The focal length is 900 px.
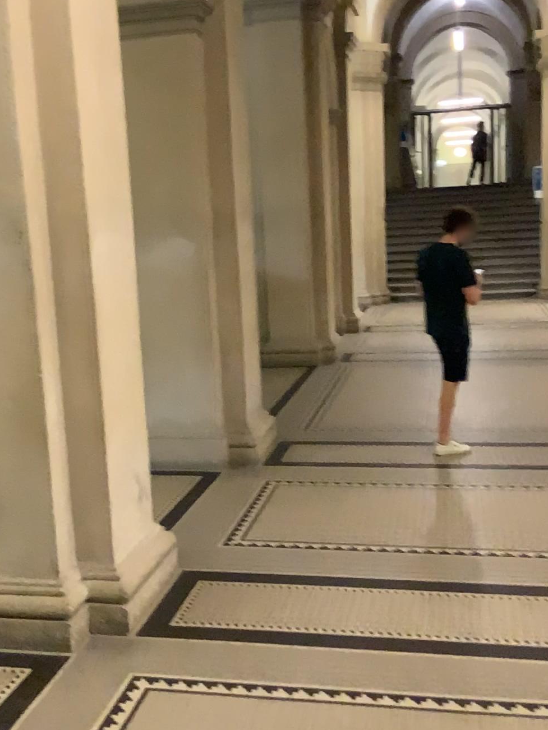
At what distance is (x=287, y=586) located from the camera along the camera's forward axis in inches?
173

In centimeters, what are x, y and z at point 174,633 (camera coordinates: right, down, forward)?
(-44, 118, 395)

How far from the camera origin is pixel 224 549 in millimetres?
4882

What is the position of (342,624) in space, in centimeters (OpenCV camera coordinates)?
(30, 114, 397)

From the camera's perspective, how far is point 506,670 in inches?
138

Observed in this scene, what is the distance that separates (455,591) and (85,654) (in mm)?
1699

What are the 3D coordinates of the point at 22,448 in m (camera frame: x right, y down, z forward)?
(-1.07, 0.35, 3.80)

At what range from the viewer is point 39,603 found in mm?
3872

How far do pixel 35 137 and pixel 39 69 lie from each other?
0.27 meters

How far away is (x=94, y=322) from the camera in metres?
3.83

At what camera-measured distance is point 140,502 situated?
14.1ft

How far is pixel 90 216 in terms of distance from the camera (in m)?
3.75

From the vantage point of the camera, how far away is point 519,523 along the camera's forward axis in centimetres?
496

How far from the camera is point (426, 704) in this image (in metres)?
3.31
